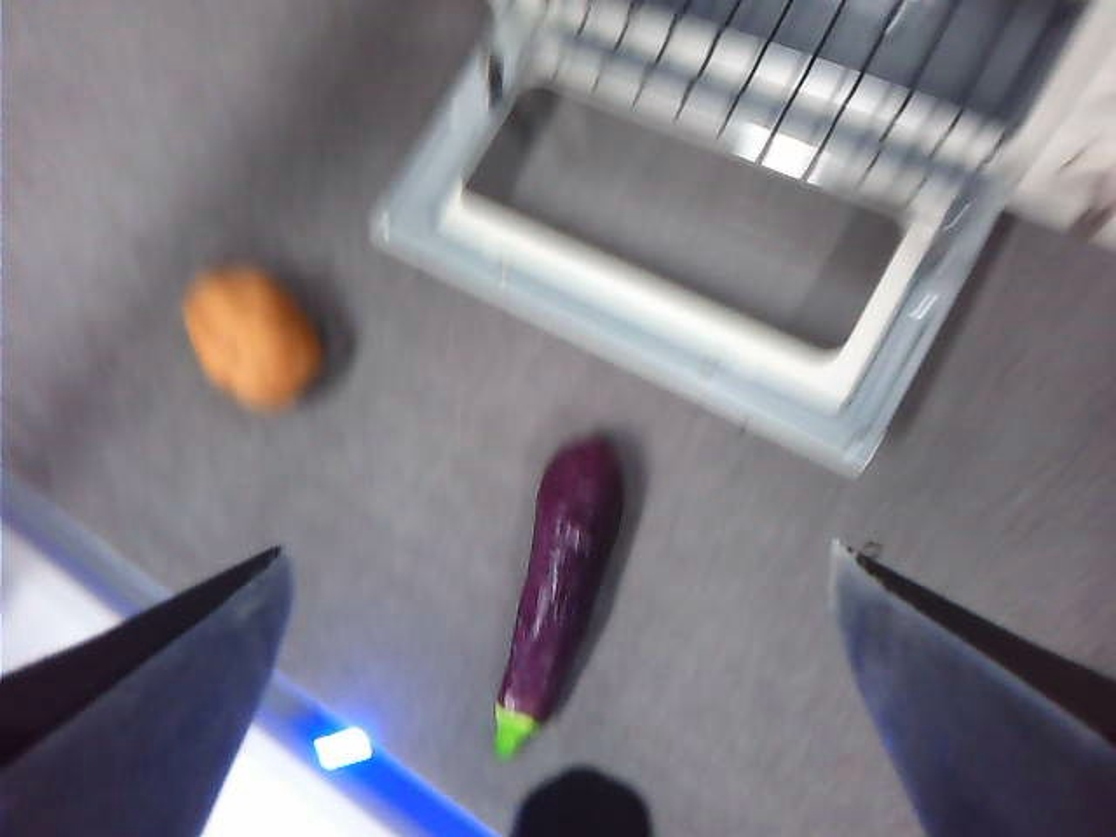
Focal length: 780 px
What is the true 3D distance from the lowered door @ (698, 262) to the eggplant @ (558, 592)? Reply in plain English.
The distance of the lowered door from the eggplant is about 19.8 cm.
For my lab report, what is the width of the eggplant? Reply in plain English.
The real width of the eggplant is roughly 3.7 cm.
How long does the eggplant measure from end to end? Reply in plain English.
From one end to the other, the eggplant is roughly 15.3 cm.
